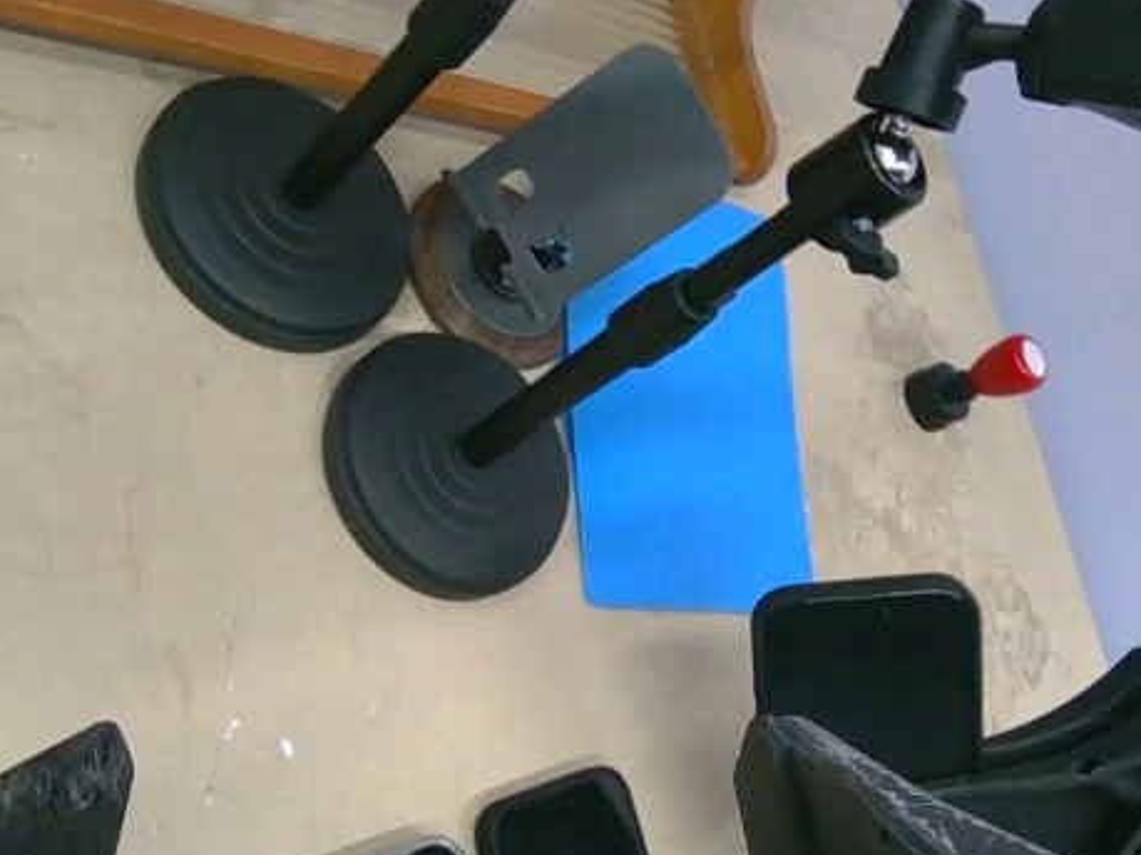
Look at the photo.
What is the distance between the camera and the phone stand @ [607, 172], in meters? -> The phone stand @ [607, 172] sits about 0.415 meters away.
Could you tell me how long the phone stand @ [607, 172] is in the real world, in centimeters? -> Probably 13.7 centimeters.
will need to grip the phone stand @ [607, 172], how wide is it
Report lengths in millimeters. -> 66 millimeters
